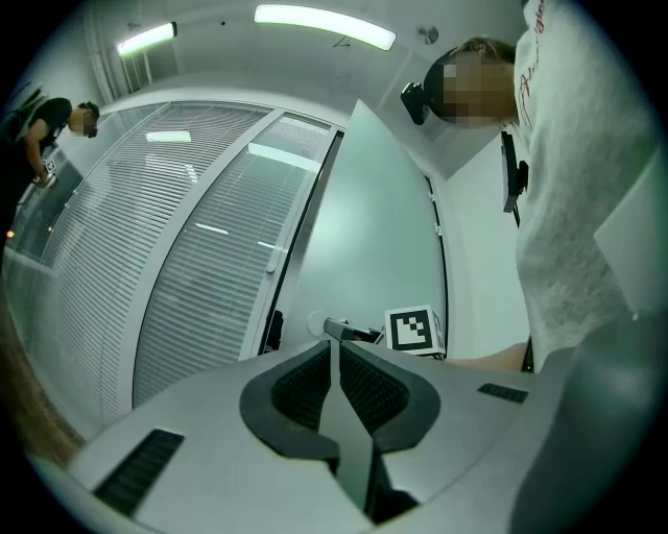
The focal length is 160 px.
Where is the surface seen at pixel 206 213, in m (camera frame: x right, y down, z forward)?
(-0.468, -0.192, 0.469)

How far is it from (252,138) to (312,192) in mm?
510

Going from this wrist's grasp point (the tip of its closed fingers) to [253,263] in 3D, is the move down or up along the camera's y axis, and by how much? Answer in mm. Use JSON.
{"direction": "up", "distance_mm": 60}

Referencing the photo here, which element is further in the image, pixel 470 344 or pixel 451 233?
pixel 451 233

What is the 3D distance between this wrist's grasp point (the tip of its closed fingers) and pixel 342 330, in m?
0.147

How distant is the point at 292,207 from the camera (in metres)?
0.583

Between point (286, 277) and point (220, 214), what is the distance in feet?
1.125

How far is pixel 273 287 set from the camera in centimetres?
46.4

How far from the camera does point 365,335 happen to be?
230 millimetres

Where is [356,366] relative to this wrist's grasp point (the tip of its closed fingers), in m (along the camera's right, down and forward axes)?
(0.006, 0.009, -0.023)

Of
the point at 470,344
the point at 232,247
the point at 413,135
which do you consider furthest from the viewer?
the point at 413,135

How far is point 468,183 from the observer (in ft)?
3.079

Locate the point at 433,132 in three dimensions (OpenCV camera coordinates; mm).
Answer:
(1357, -1810, 1551)

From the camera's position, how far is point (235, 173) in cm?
55.9

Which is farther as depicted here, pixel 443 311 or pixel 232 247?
pixel 443 311

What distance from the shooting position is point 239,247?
0.474 m

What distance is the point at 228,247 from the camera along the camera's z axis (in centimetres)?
46.1

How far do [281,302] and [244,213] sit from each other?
353 millimetres

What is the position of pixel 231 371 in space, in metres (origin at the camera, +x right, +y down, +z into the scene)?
(-0.050, 0.052, 0.060)

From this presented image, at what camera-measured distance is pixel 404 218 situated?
0.771m

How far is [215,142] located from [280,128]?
38.7cm

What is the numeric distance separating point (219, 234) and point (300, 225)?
286 millimetres

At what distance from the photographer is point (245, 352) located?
379mm

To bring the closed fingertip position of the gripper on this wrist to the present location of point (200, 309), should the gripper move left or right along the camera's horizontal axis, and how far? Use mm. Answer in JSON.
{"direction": "left", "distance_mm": 401}

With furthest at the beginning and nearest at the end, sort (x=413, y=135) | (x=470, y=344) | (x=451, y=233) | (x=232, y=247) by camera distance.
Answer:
1. (x=413, y=135)
2. (x=451, y=233)
3. (x=470, y=344)
4. (x=232, y=247)

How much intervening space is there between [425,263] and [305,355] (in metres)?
0.802

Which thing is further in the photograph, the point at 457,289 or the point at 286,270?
the point at 457,289
